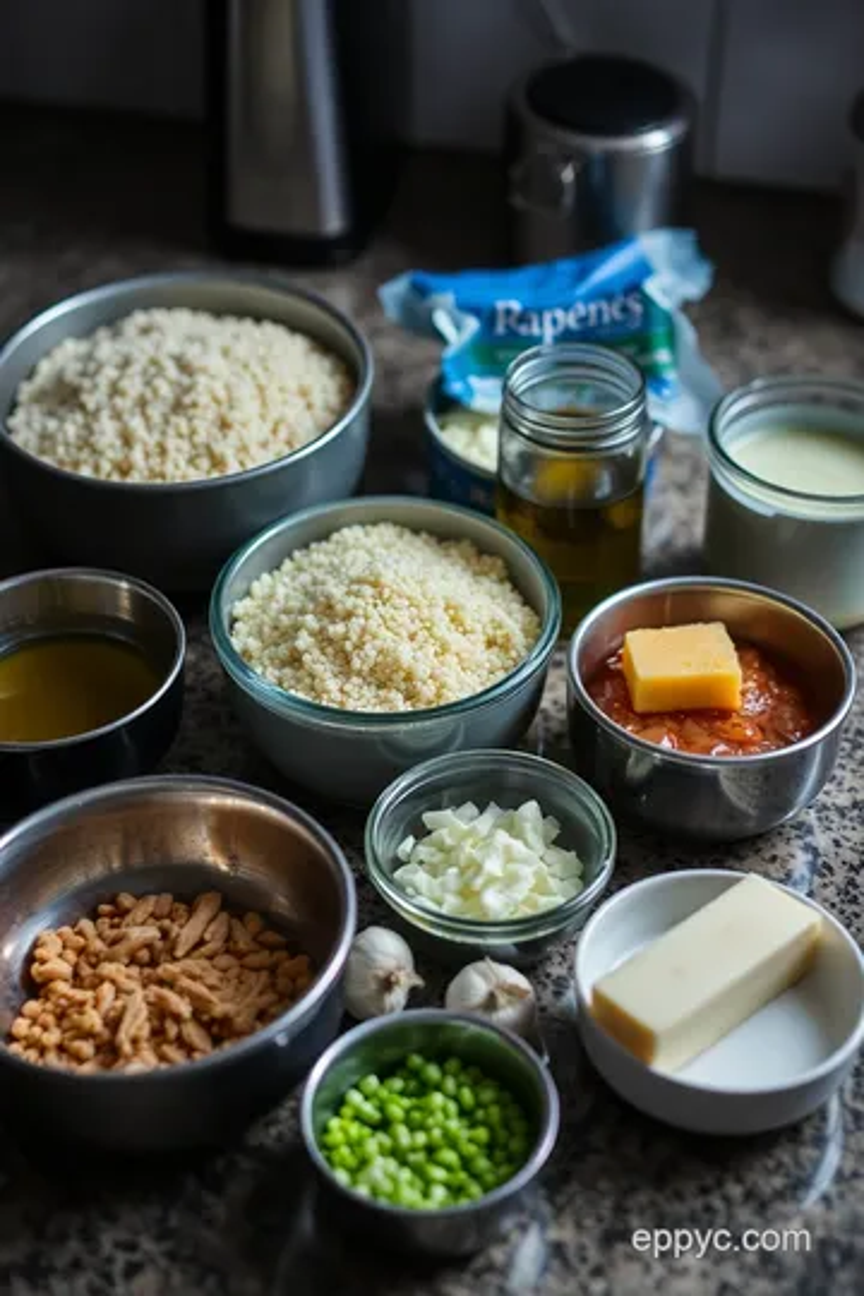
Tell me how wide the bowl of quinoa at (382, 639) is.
about 0.16 metres
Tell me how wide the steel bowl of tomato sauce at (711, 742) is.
about 0.13 metres
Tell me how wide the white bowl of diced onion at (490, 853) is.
about 0.11 metres
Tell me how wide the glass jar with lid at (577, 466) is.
about 0.08 metres
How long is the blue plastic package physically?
about 0.17 metres
